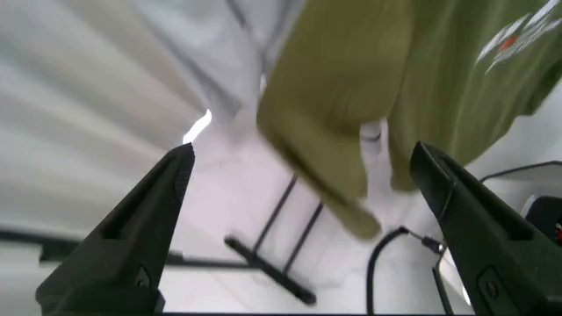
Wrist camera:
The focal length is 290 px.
How much further away from here is pixel column 34, row 82 than pixel column 527, row 204 (inches)?
8.6 inches

camera to pixel column 145, row 135 distance pls
[inches]
46.3 inches

the depth at pixel column 325, row 226 (inches)?
39.4 inches

Of the two, pixel column 43, row 215 and pixel column 152, row 155, which is closest to the camera?
Pixel column 43, row 215

For this image, determine the depth of pixel column 43, row 141. [inches]
35.4 inches

